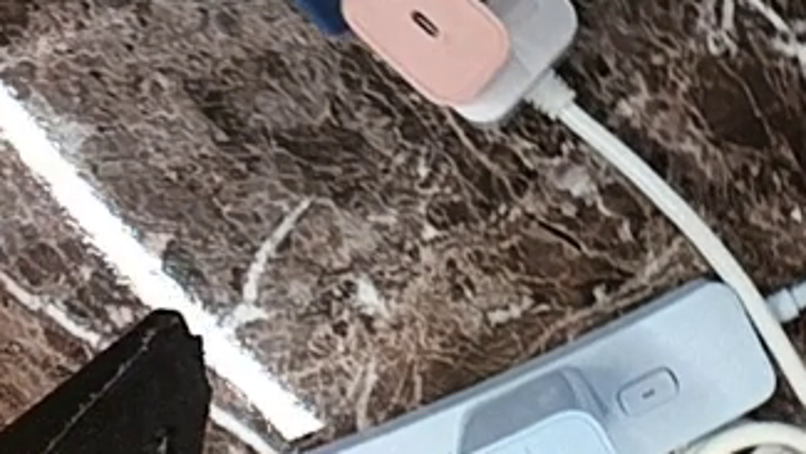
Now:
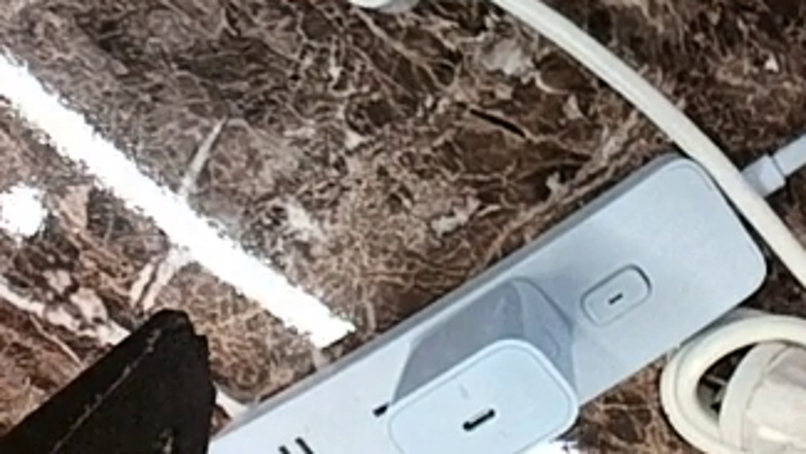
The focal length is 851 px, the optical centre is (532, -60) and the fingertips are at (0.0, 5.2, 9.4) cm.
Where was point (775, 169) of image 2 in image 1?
[792, 302]
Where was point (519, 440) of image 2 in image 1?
out of view
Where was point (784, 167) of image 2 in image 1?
[800, 301]
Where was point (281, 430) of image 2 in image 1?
out of view
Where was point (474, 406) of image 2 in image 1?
out of view
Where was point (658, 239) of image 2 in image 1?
[690, 348]
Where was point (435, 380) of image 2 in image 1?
[504, 440]
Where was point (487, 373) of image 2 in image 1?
[550, 437]
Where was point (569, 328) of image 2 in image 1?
[604, 415]
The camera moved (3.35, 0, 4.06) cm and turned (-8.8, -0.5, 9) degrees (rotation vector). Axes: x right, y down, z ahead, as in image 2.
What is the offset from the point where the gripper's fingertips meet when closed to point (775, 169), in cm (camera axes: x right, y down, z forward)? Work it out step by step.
Same point in image 1: (792, 302)
Lens distortion: too large to triangulate
Depth ≈ 22.2 cm
Right of the camera ≈ 6.7 cm
Down from the camera ≈ 6.3 cm
From the fingertips = (right, down, depth) − fingertips = (6.7, 6.3, 22.2) − (0.0, 5.2, 9.4) = (6.7, 1.1, 12.8) cm
Is that point where the fingertips would close? no
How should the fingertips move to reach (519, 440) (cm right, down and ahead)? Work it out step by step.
Same point in image 1: out of view, so can't triangulate
Depth ≈ 16.5 cm
Right of the camera ≈ -0.3 cm
Down from the camera ≈ 11.0 cm
From the fingertips = (right, down, depth) − fingertips = (-0.3, 11.0, 16.5) − (0.0, 5.2, 9.4) = (-0.3, 5.8, 7.1) cm
Is that point where the fingertips would close? no
